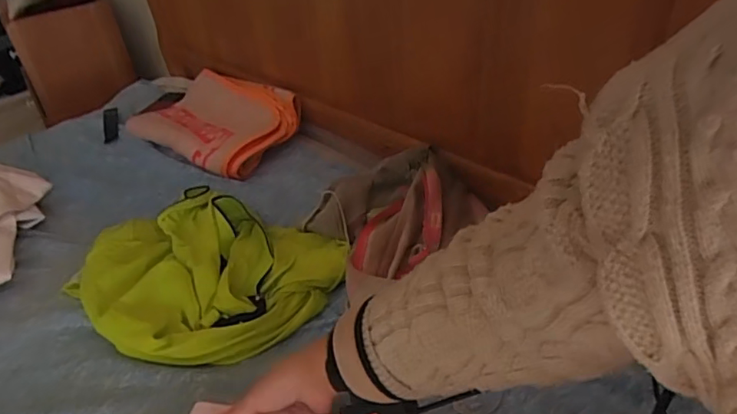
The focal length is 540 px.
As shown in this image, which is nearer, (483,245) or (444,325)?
(483,245)

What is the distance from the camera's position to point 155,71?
84.26 inches

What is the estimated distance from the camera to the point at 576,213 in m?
0.257

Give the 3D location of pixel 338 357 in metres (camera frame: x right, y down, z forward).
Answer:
(-0.026, 0.135, 0.482)

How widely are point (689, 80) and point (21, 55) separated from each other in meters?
1.987

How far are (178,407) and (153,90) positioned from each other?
105.2 centimetres

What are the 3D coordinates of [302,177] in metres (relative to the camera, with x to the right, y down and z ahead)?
(-0.127, -0.056, 1.032)

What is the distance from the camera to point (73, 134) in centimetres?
126.0

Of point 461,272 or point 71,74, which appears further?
point 71,74

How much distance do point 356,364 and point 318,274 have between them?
1.047 ft

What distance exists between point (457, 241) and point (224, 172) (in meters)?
0.740

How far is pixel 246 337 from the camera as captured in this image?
0.713 metres

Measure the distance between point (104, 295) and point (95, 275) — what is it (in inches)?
1.26

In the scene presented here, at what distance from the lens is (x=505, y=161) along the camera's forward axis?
77.5 centimetres

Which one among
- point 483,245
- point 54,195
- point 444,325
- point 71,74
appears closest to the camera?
point 483,245

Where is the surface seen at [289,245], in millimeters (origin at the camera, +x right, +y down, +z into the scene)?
(-122, 60, 836)

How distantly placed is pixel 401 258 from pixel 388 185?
0.680 ft

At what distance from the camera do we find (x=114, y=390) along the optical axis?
2.249ft

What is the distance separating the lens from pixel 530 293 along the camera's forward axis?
29.5 cm

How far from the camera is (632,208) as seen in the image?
0.213 m

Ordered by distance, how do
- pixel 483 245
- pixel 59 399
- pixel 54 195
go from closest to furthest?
1. pixel 483 245
2. pixel 59 399
3. pixel 54 195

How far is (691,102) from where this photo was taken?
187 millimetres

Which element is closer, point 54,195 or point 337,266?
point 337,266
